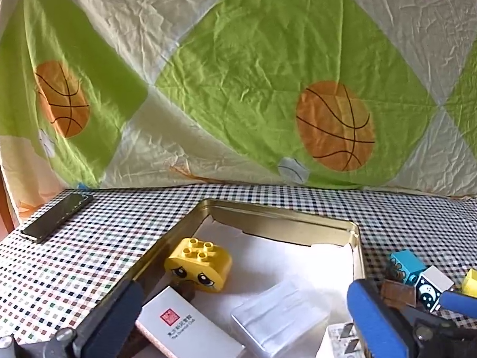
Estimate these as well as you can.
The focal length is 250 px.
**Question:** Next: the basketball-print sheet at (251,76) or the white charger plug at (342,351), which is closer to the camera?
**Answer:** the white charger plug

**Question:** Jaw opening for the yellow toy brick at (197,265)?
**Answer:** ~0.058 metres

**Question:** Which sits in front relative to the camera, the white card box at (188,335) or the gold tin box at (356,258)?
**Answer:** the white card box

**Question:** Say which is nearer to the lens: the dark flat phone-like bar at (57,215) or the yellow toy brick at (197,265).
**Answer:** the yellow toy brick

